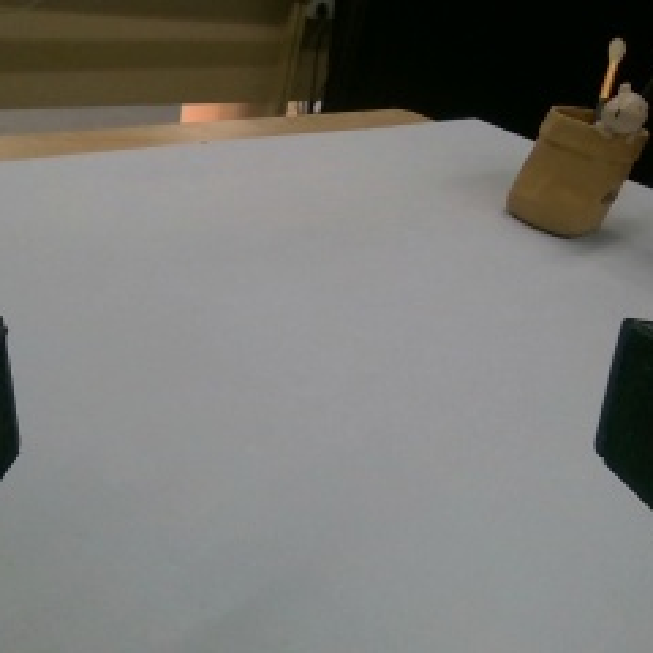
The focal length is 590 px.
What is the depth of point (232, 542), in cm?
18.0
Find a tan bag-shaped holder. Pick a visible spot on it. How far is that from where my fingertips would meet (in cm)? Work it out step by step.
Where the fingertips would meet: pixel (294, 365), depth ≈ 11.4 cm
Tan bag-shaped holder: pixel (578, 161), depth ≈ 41.0 cm
Forward = object depth - fingertip depth = 41.0 - 11.4 = 29.6 cm
Right of the fingertips ≈ 22.4 cm
Down from the fingertips ≈ -12.3 cm
Distance = √(forward² + right² + down²) = √(29.6² + 22.4² + (-12.3)²) = 39.1 cm
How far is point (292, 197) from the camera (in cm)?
41.6
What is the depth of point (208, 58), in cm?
178.7
